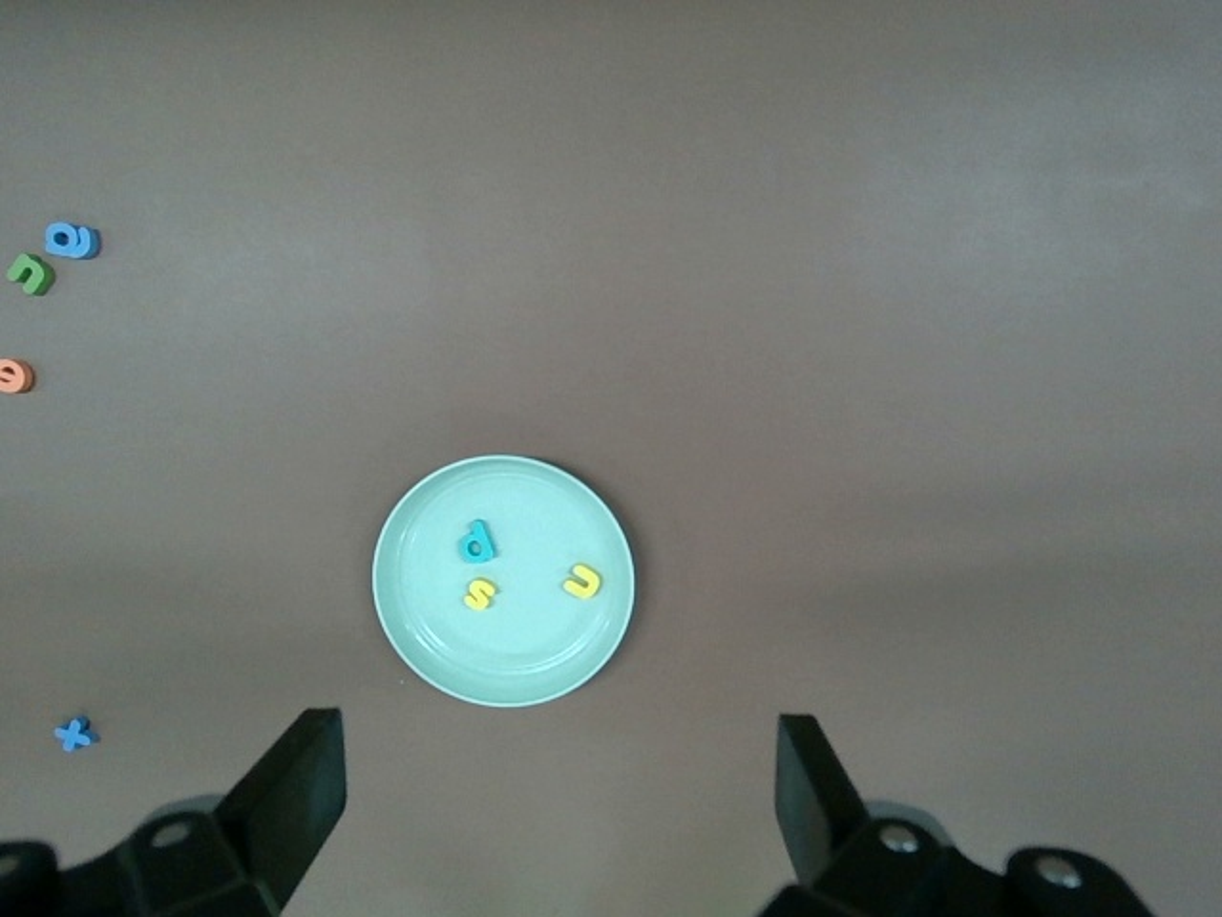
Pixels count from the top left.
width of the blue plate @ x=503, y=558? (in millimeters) 199 millimeters.
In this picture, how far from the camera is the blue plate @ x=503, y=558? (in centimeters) 57.8 centimeters.
